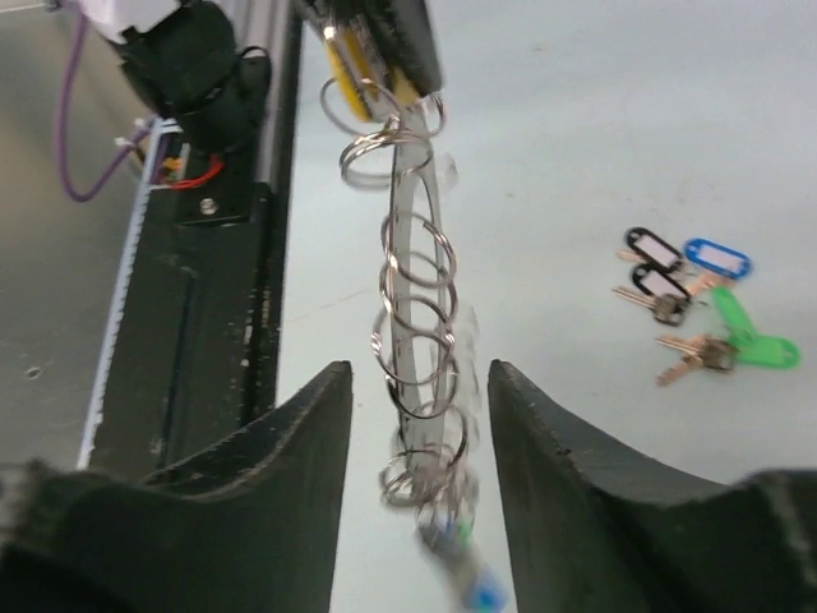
What lateral offset separates the small metal key located at (668,307) from the gripper's fingertips? Answer in a sentence.

Taken left-right from the claw, the small metal key located at (668,307) is located 18.1cm to the right.

How far forward is the blue-tagged key located at (718,258), measured from the fingertips along where the gripper points? Answer in a sentence.

Depth-wise, along the approach, the blue-tagged key located at (718,258) lies in front of the fingers by 21.1cm.

Advance the TCP 20cm along its approach direction: would it remain short of the green tag located at (770,351)?

No

How much lateral travel brings the tool tip in line with the blue-tagged key located at (718,258)? Answer in a sentence.

Relative to the jaws, the side-to-side position of the blue-tagged key located at (718,258) is 22.4cm to the right.

Give the depth of the small metal key located at (668,307) relative to the camera. Answer in a sentence.

The small metal key located at (668,307) is at a depth of 40.4cm.

Give me the side offset to the green tag located at (770,351), measured from the fingertips. Answer in a sentence.

For the fingers to line up with the green tag located at (770,351), the hand should shift 24.3cm to the right.

